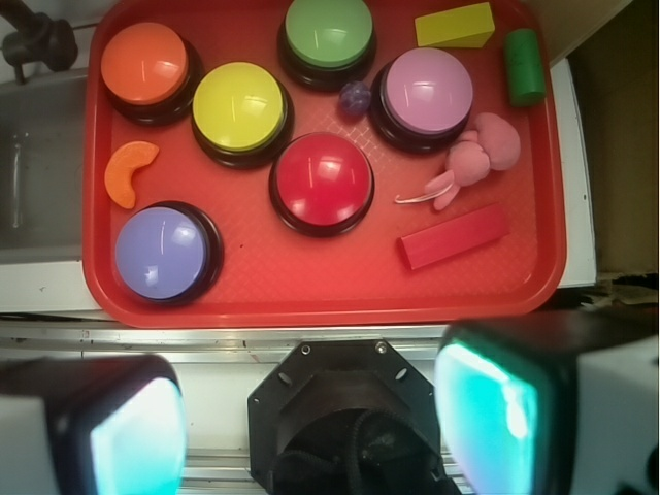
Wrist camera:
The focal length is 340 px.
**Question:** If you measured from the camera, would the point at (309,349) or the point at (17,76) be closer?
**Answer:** the point at (309,349)

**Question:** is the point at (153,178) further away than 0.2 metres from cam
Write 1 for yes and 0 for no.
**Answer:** 1

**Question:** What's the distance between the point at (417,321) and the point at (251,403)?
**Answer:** around 0.151 metres

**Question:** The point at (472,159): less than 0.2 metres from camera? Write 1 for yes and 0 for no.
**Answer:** 0

